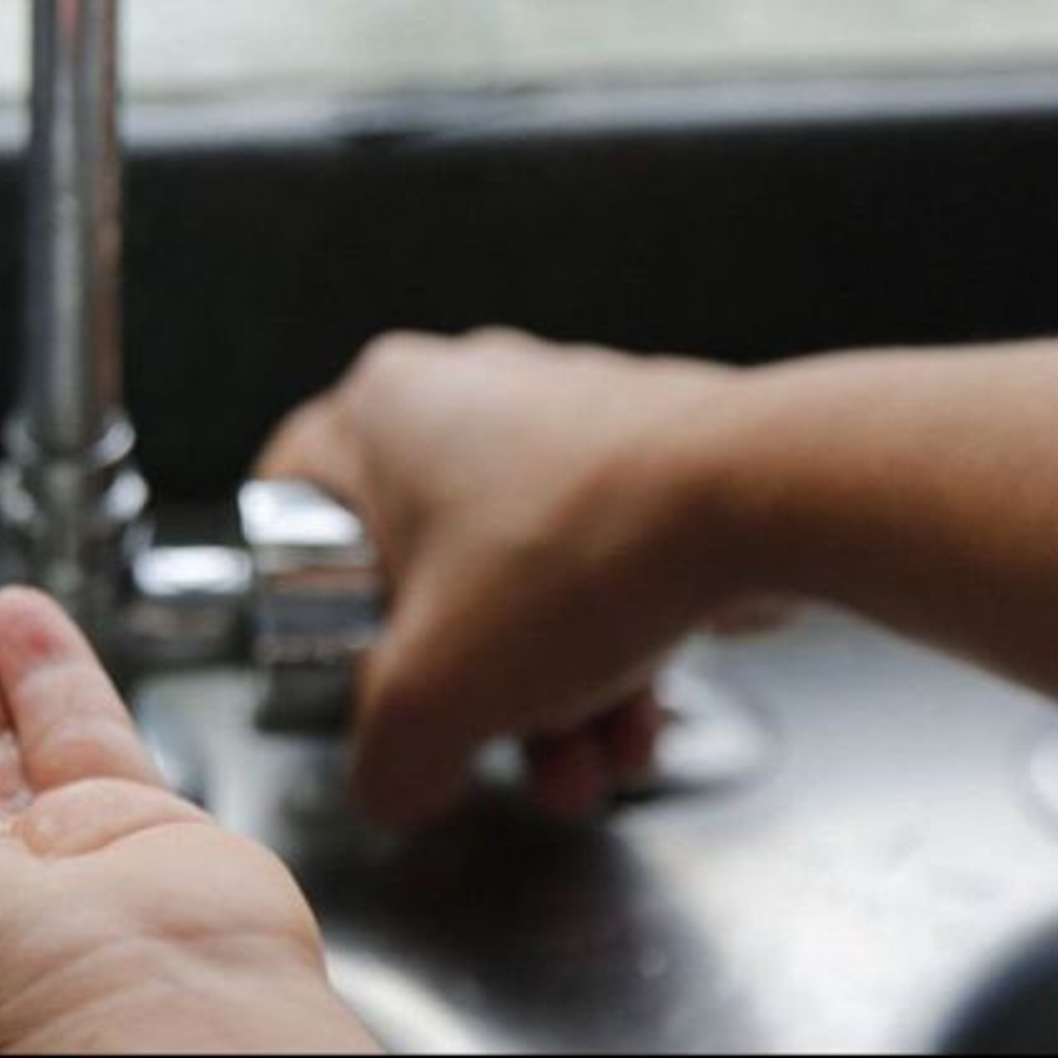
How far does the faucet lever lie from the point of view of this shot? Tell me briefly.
Around 72.4 centimeters.
